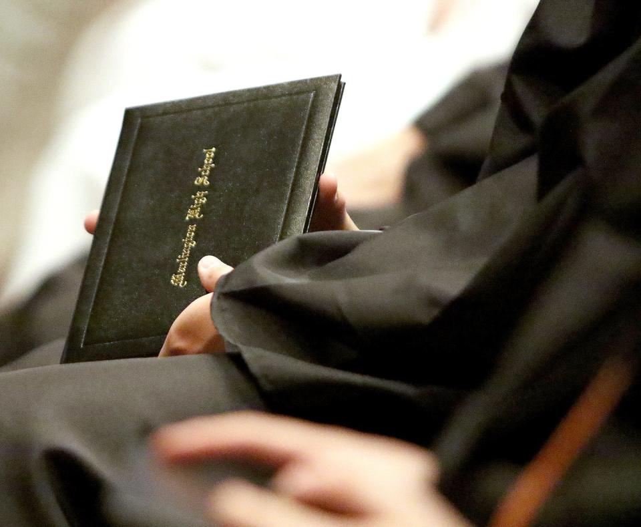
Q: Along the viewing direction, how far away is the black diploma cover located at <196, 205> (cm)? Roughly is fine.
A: 81
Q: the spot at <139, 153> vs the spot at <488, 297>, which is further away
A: spot at <139, 153>
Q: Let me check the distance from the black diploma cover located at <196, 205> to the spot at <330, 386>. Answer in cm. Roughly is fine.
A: 26
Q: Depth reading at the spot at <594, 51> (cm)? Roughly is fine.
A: 61
